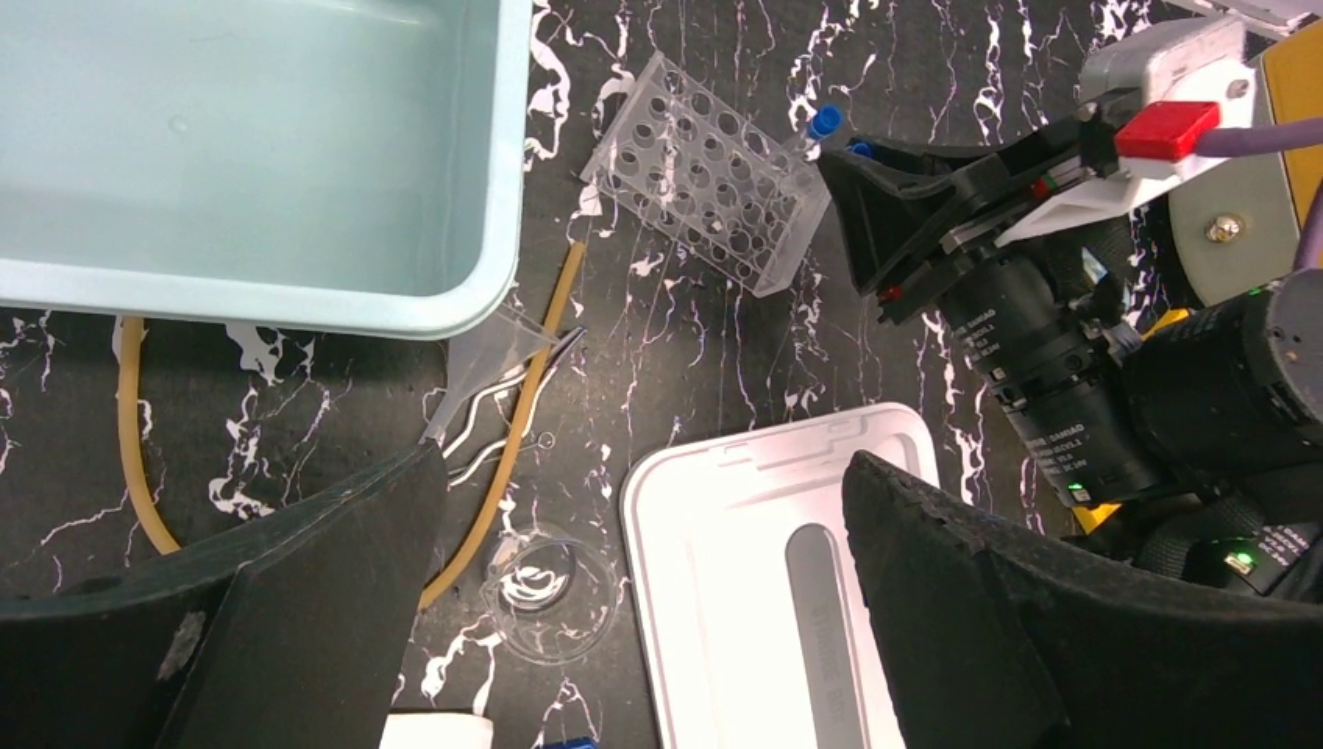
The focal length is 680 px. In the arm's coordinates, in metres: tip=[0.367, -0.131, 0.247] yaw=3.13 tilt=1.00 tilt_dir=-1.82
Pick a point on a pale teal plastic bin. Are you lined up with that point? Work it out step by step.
Pale teal plastic bin: pixel (264, 147)
Going straight down, the gripper lands at: (500, 447)
Offset right in the picture ≈ -0.118 m
Offset up in the picture ≈ 0.148 m
Picture right, in the arm's axes = (cos(yaw), sin(yaw)) = (cos(3.13), sin(3.13)) = (-1.000, 0.012)
Picture up, in the arm's axes = (-sin(yaw), cos(yaw)) = (-0.012, -1.000)
Move = offset right · picture right + offset up · picture up = -0.118 · (-1.000, 0.012) + 0.148 · (-0.012, -1.000) = (0.116, -0.149) m
New position = tip + move = (0.367, -0.131) + (0.116, -0.149) = (0.483, -0.280) m
Length of the move = √(0.116² + (-0.149)²) = 0.189 m
Lined up (within 0.02 m)? 0.189 ≥ 0.02, so no
